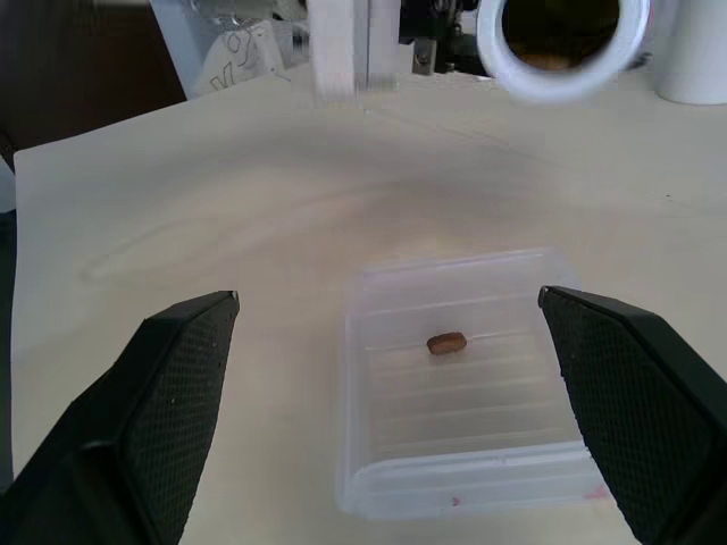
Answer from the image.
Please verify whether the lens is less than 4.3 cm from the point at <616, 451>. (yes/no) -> No.
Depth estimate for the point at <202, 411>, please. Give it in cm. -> 7.9 cm.
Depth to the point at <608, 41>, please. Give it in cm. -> 12.3 cm.
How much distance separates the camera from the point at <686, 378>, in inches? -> 2.4 in.
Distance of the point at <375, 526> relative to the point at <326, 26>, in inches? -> 6.5 in.
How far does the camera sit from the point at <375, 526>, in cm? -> 15.9 cm.
